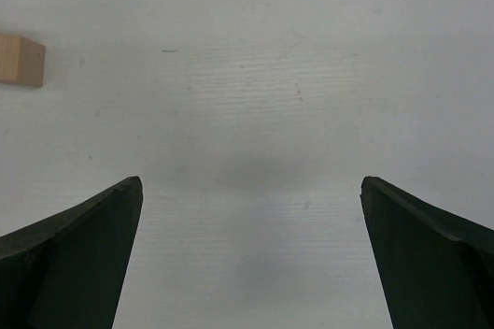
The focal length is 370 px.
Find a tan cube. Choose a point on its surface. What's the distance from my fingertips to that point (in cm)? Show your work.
Where the fingertips would meet: pixel (253, 178), depth: about 14.9 cm
Tan cube: pixel (5, 58), depth: about 22.5 cm
Ahead = object depth - fingertip depth = 22.5 - 14.9 = 7.6 cm
Right of the fingertips: about -15.5 cm
Down from the fingertips: about -6.5 cm
Total distance = sqrt(ahead^2 + right^2 + down^2) = sqrt(7.6^2 + (-15.5)^2 + (-6.5)^2) = 18.4 cm
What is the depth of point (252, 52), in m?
0.256
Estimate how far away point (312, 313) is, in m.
0.256
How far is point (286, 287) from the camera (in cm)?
25.5
